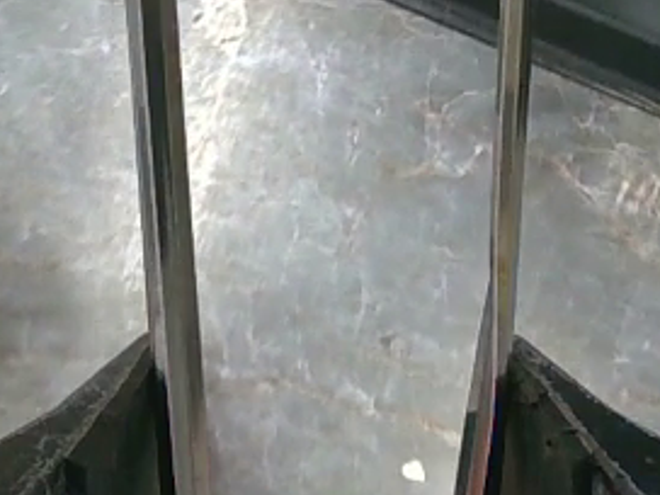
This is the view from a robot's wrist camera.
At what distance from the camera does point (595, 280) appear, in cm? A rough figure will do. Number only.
27
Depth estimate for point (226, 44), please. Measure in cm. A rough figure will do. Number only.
27
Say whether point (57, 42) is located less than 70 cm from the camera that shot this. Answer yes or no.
Yes
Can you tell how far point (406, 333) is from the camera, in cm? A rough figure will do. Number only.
28
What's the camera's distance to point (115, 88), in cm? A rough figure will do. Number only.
28
